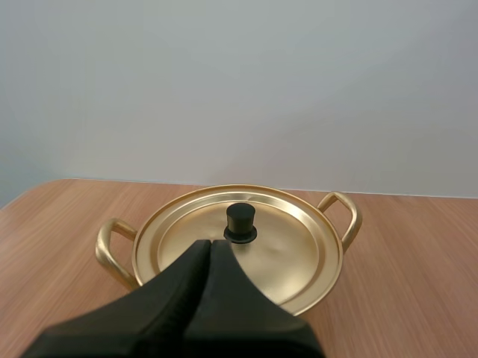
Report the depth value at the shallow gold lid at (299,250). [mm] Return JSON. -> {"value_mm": 234}
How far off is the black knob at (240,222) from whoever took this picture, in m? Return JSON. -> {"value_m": 0.224}
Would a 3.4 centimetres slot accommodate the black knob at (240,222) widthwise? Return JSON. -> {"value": true}
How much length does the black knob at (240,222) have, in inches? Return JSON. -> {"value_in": 1.3}
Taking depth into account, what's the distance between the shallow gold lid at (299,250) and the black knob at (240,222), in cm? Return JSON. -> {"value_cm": 5.3}
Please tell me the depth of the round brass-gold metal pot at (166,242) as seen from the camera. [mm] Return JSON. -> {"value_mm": 242}
